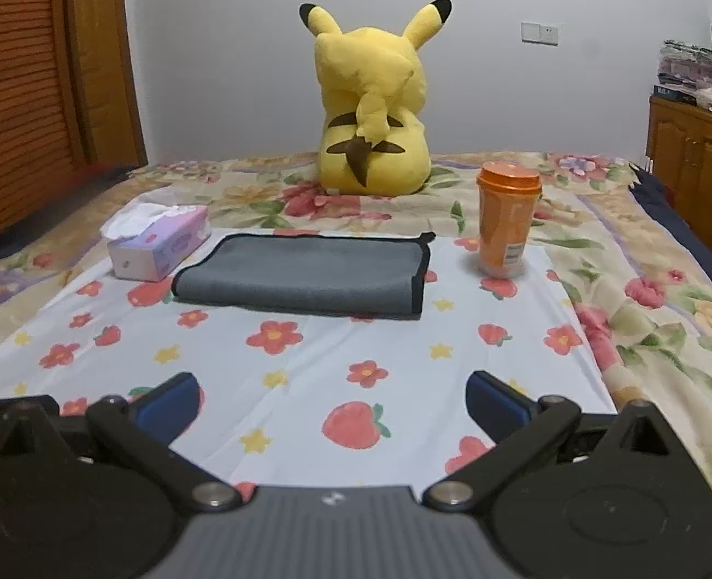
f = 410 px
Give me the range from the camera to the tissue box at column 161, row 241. 49.9 cm.
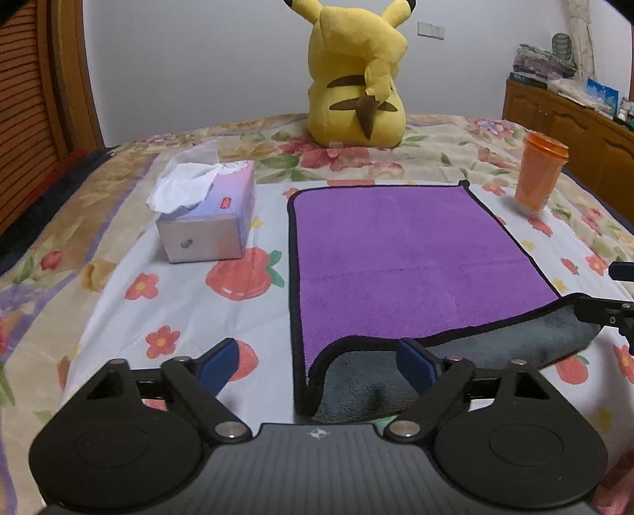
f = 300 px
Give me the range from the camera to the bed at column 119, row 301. 25.0 cm.
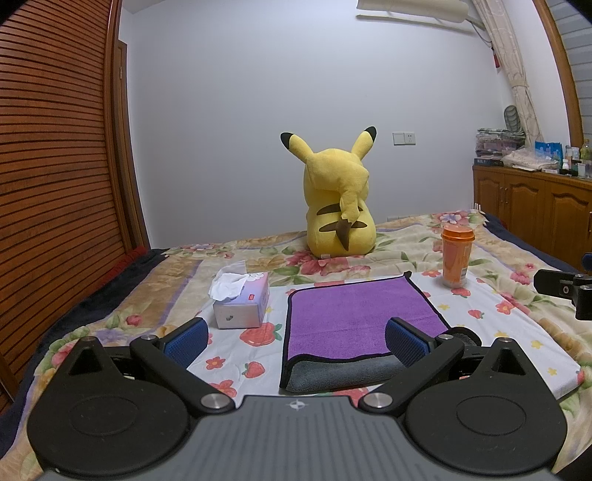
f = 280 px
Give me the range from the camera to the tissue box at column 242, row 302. 50.5 cm.
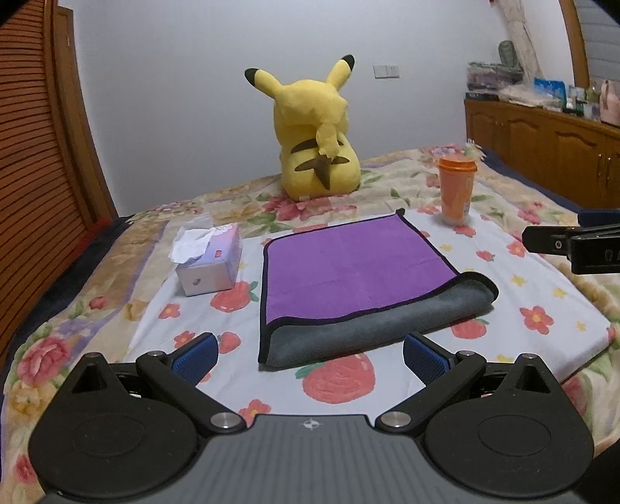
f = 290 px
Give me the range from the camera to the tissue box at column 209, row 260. 43.5 cm.
